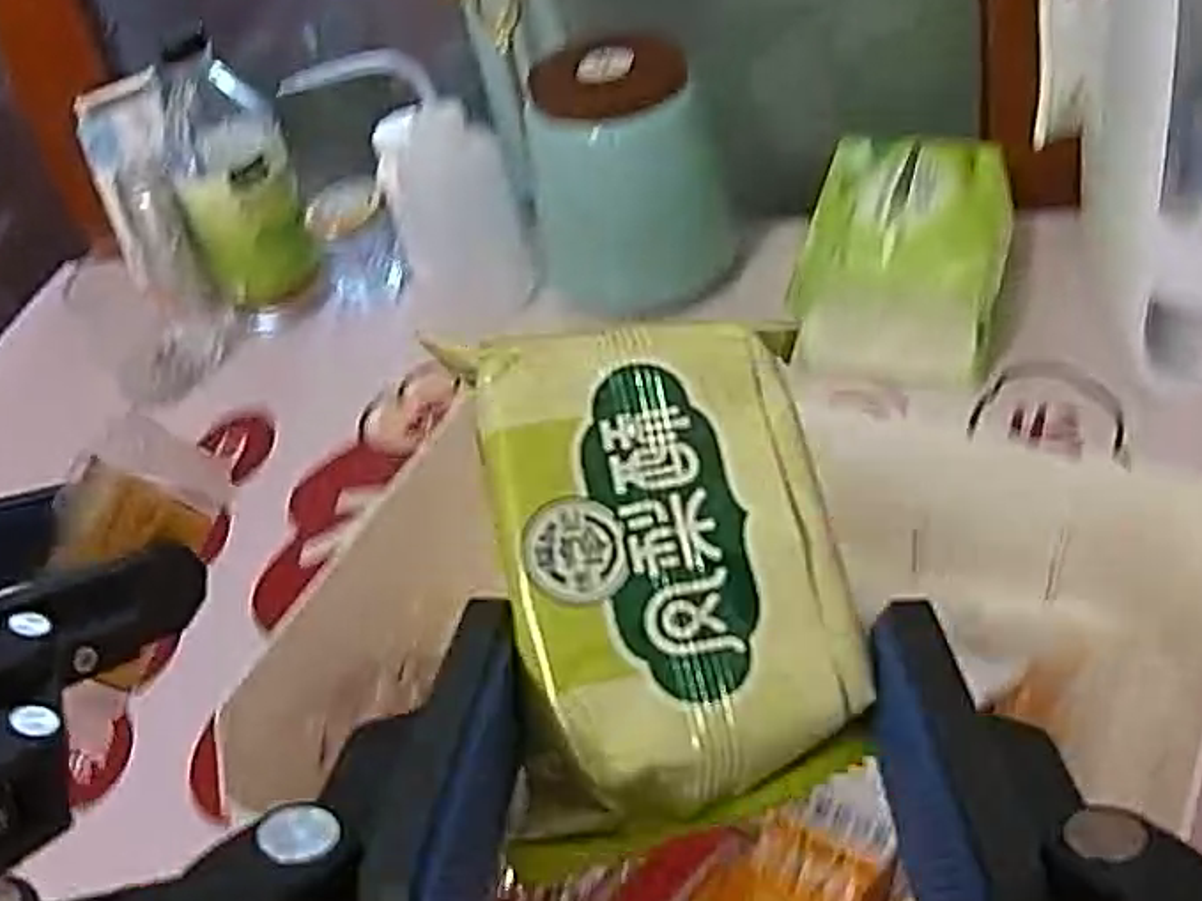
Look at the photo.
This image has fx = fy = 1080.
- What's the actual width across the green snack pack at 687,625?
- 34 mm
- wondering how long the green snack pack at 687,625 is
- 54 mm
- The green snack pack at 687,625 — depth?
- 109 mm
